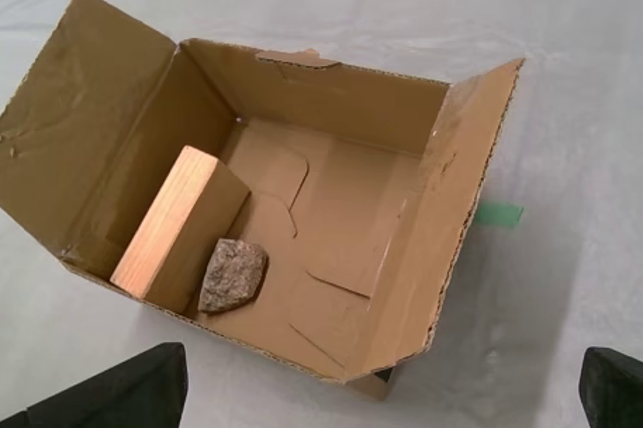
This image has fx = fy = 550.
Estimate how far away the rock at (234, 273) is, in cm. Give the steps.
Physical size ≈ 5.3 cm
Endpoints: (225, 310), (243, 242)
Size in pixels = sqrt((243 - 225)^2 + (310 - 242)^2) = 70 px
Depth = focal length * physical size / size in pixels = 550 * 5.3 / 70 = 41.6 cm
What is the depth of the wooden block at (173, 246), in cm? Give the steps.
Physical size ≈ 11.3 cm
Endpoints: (145, 298), (221, 162)
Size in pixels = sqrt((221 - 145)^2 + (298 - 162)^2) = 156 px
Depth = focal length * physical size / size in pixels = 550 * 11.3 / 156 = 39.8 cm
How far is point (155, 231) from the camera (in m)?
0.39
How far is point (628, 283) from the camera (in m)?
0.35
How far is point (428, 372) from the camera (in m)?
0.37
